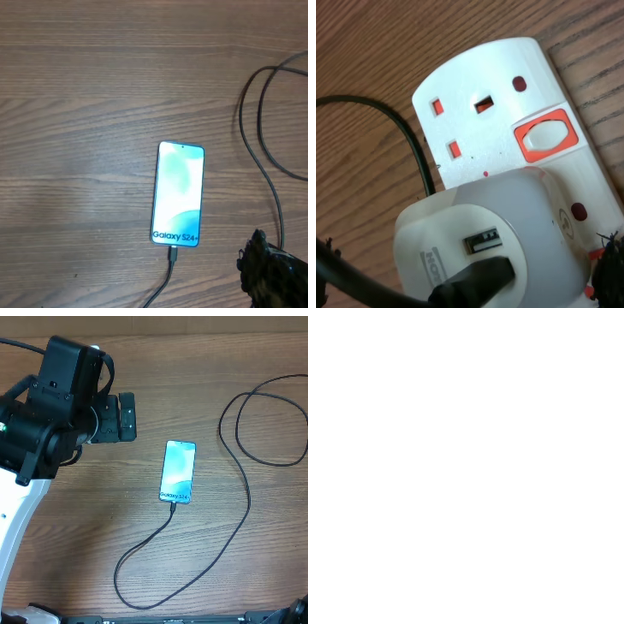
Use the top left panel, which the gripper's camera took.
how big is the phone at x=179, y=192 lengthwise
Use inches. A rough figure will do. I'd say 6 inches.
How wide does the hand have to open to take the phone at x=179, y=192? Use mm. Close to 74 millimeters.
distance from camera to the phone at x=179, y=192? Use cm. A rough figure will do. About 43 centimeters from the camera.
